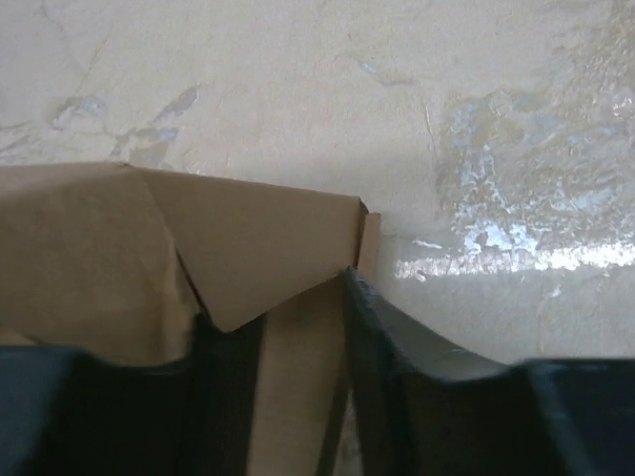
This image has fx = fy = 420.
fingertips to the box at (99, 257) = 76 mm
